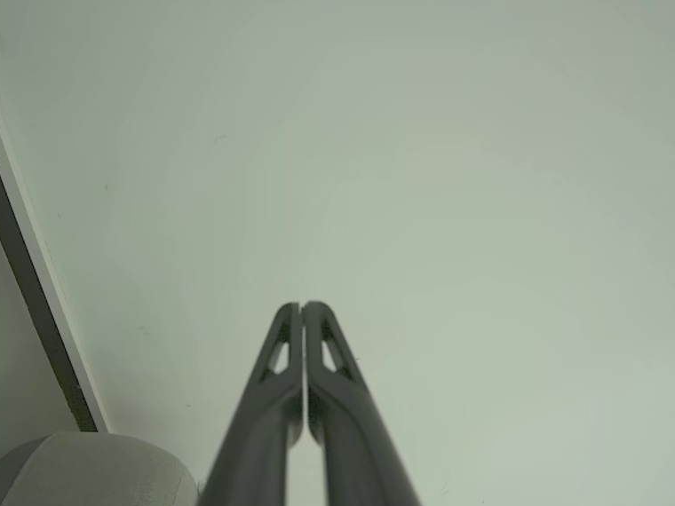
point column 321, row 50 depth estimate (cm): 57
point column 673, row 163 depth (from camera) (cm): 68
depth to point column 42, row 361 (cm): 77
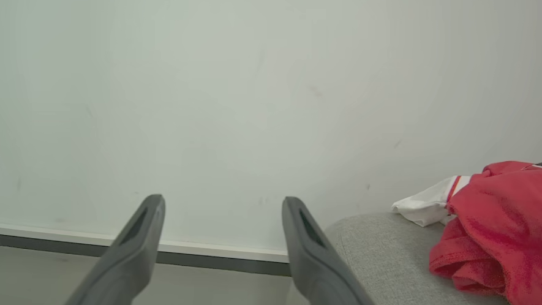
point column 18, row 258 depth estimate (cm): 63
point column 134, row 39 depth (from camera) (cm): 51
depth to point column 415, row 78 (cm): 56
